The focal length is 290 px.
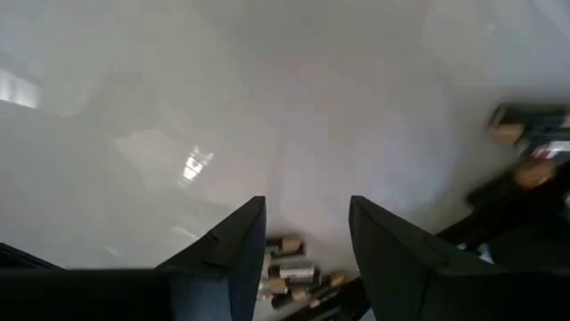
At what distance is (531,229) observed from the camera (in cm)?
17.7

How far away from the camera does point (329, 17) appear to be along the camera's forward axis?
0.149 m

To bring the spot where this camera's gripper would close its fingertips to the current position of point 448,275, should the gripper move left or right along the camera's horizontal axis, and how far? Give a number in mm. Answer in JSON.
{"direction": "right", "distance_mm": 21}

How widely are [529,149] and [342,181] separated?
113 millimetres

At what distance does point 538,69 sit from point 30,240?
1.534 feet

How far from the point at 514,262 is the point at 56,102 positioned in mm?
323

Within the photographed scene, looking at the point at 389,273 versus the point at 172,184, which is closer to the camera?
the point at 389,273

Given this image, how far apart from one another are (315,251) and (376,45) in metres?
0.179

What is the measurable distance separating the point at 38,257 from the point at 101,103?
26.2 cm

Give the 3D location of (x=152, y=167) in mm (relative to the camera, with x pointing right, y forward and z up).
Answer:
(-103, 229, -6)

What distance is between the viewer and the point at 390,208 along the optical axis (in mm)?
218

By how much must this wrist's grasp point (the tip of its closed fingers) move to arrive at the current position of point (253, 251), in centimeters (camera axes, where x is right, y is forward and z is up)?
(-1.9, -3.1, -0.6)

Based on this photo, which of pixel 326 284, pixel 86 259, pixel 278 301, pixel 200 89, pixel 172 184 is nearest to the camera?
pixel 200 89

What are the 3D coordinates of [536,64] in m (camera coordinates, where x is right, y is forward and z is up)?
(0.131, 0.148, 0.049)

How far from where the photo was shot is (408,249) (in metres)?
0.068

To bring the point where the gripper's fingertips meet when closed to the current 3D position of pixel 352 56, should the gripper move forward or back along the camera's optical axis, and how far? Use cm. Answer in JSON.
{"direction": "forward", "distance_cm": 4.9}

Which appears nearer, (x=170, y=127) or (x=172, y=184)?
(x=170, y=127)

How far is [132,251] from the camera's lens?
304 mm

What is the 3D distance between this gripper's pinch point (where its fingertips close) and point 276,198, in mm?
121

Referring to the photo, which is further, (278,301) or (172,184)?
(278,301)

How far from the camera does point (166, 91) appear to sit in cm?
18.7

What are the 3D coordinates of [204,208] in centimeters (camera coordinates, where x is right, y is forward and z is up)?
(-6.7, 24.7, -4.1)

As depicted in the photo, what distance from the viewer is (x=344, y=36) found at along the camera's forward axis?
15.3 centimetres

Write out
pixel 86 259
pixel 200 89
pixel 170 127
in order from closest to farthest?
pixel 200 89 → pixel 170 127 → pixel 86 259

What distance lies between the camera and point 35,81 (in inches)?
7.73

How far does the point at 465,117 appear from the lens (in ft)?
0.555

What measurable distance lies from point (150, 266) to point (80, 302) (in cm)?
32.1
